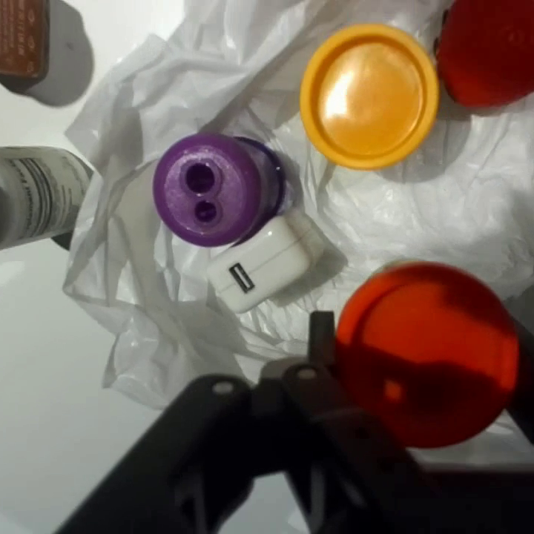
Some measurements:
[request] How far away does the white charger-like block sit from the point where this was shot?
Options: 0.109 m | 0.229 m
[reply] 0.229 m
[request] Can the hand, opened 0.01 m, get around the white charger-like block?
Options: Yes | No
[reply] No
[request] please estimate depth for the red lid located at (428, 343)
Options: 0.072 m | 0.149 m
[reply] 0.149 m
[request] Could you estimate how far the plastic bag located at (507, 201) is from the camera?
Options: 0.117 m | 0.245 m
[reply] 0.245 m
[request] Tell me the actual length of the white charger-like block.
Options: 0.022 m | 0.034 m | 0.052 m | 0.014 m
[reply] 0.052 m
